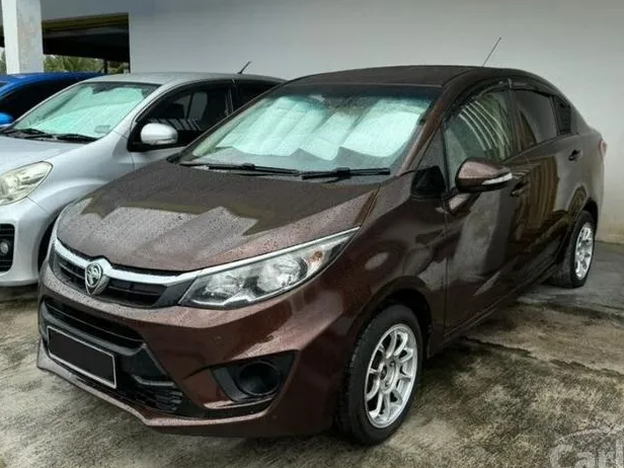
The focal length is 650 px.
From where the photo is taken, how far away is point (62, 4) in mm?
11885

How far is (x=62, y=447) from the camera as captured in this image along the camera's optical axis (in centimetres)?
276

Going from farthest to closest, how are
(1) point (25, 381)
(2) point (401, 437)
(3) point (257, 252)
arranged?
(1) point (25, 381)
(2) point (401, 437)
(3) point (257, 252)

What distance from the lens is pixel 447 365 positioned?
354 centimetres

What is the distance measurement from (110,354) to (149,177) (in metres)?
1.08

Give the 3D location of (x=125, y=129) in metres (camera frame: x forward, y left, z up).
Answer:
(4.60, 1.32, 0.74)

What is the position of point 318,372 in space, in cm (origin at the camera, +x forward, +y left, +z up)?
(234, -2, -50)

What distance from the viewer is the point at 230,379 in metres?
2.31

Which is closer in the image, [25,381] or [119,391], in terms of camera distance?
[119,391]

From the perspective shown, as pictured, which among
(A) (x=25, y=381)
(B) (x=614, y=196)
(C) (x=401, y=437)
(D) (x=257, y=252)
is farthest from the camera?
(B) (x=614, y=196)

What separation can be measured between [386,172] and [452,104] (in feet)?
1.96

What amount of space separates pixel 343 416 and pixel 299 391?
0.30 metres

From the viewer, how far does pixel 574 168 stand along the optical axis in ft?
13.9

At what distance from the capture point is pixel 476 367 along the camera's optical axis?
3.52m

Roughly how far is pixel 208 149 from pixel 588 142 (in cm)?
269

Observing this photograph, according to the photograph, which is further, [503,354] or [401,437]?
[503,354]

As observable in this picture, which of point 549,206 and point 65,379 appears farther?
point 549,206

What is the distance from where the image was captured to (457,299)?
3.07 meters

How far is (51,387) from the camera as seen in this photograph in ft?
10.8

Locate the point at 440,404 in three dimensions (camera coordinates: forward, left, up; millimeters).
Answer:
(3112, -615, -819)

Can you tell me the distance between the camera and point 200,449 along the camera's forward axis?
2748mm

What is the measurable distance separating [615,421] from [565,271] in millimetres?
1816

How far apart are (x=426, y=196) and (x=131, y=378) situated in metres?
1.43
